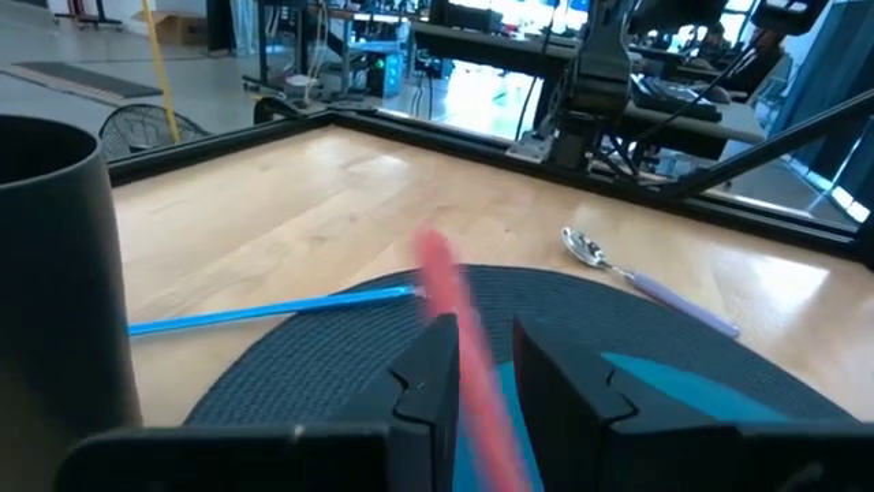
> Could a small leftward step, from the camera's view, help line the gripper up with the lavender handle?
No.
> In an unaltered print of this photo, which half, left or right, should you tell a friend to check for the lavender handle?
Right.
